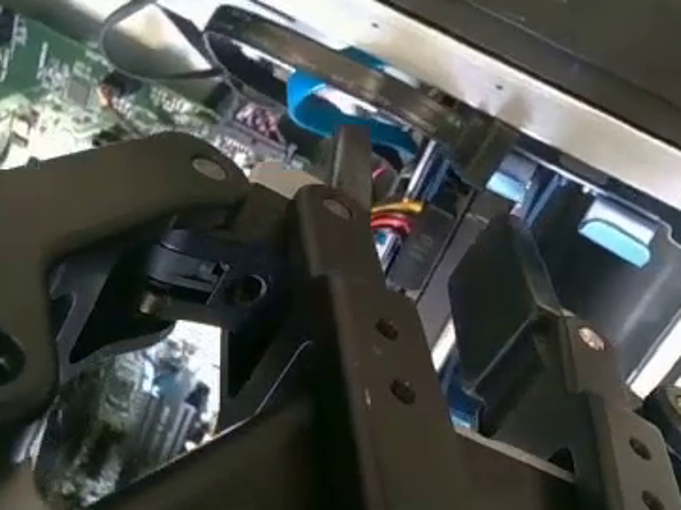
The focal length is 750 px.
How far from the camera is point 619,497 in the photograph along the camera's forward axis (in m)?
0.080

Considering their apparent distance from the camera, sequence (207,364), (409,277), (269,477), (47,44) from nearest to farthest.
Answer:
(269,477) < (409,277) < (47,44) < (207,364)

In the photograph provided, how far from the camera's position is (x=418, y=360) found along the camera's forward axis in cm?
8.7

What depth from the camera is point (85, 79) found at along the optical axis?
0.351 m

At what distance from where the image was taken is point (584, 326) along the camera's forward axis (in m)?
0.122

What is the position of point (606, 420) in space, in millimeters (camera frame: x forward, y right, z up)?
(93, 34, -21)

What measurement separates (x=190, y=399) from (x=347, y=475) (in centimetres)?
35.2

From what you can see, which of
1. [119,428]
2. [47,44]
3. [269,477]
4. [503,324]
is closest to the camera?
[269,477]

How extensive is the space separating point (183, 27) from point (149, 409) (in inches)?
8.39

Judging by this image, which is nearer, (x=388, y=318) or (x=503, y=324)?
(x=388, y=318)

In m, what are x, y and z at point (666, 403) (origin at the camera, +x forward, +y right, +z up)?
(0.108, 0.049, -0.022)

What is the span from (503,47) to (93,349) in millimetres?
95

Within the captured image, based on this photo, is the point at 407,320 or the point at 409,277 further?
the point at 409,277

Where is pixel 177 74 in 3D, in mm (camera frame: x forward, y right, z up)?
(345, -74, 83)

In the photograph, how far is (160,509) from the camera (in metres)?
0.066

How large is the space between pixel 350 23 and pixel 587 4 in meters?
0.047

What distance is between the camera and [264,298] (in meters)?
0.111

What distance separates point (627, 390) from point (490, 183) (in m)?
0.066

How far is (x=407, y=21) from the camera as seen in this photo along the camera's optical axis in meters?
0.148

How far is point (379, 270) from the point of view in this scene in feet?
0.343

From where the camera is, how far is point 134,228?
0.308 ft

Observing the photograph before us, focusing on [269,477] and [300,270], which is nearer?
[269,477]
